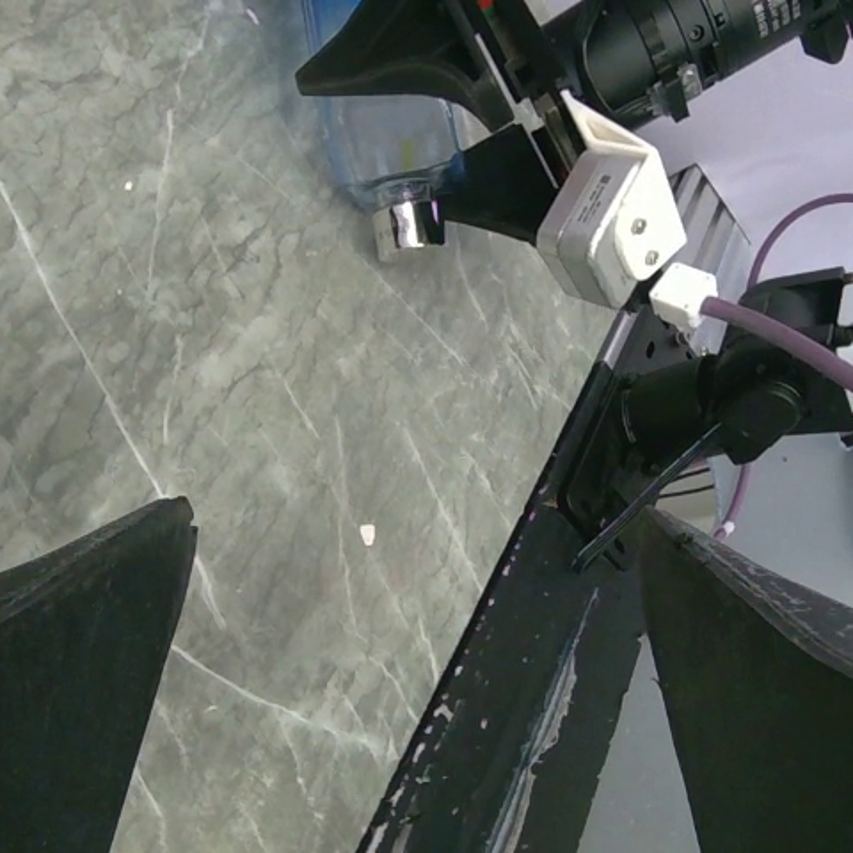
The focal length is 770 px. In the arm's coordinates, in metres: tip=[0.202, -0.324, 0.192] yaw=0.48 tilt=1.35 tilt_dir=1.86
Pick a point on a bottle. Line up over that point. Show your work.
Bottle: pixel (391, 143)
Where the gripper would land: (111, 620)
Gap right in the image ≈ 0.089 m
Gap up in the image ≈ 0.248 m
Image right, in the arm's axes = (cos(yaw), sin(yaw)) = (cos(0.48), sin(0.48)) = (0.887, 0.462)
Image up, in the arm's axes = (-sin(yaw), cos(yaw)) = (-0.462, 0.887)
Move = gap right · image right + gap up · image up = 0.089 · (0.887, 0.462) + 0.248 · (-0.462, 0.887) = (-0.036, 0.261) m
Goal = tip + move = (0.202, -0.324) + (-0.036, 0.261) = (0.166, -0.063) m
Length of the move = √((-0.036)² + 0.261²) = 0.263 m
Lined up before moving (within 0.02 m)? 0.263 ≥ 0.02, so no
